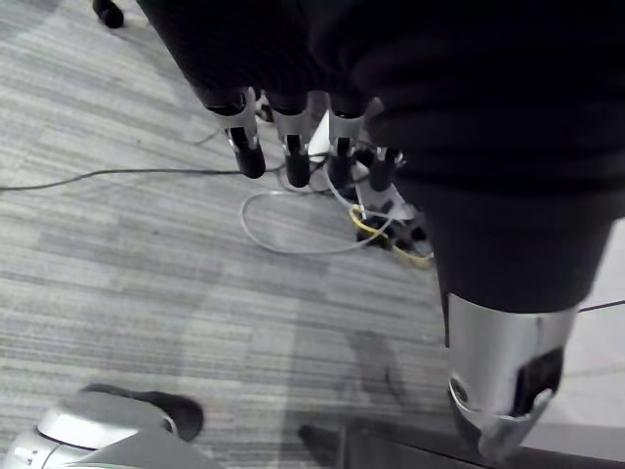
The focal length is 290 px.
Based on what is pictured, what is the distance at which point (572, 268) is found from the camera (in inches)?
2.62

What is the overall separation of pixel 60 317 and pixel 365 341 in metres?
0.587

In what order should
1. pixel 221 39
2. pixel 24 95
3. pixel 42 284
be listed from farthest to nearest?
pixel 24 95, pixel 42 284, pixel 221 39

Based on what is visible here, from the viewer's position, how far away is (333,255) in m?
0.750

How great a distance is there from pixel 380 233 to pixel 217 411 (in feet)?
1.775

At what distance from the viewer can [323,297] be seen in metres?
0.696

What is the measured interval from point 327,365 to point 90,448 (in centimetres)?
47.1

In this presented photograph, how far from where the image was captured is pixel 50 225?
21.20 inches

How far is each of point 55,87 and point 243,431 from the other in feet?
2.704

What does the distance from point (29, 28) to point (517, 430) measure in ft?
3.613

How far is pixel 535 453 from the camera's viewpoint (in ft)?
0.613

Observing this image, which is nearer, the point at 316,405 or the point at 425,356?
the point at 316,405

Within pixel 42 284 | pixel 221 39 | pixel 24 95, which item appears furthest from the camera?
pixel 24 95

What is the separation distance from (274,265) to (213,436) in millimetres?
338

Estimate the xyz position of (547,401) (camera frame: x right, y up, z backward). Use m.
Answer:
(0.064, -0.045, -0.085)

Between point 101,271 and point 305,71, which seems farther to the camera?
point 101,271

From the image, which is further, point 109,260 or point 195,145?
point 195,145

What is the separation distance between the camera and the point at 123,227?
58.7cm

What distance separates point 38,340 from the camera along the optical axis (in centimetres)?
46.9

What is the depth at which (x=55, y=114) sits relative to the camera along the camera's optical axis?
62.5 centimetres

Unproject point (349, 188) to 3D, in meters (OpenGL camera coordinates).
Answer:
(0.075, 0.154, -0.821)

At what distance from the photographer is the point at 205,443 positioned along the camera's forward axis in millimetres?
501

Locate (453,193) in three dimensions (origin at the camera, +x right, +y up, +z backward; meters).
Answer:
(0.028, 0.011, -0.064)
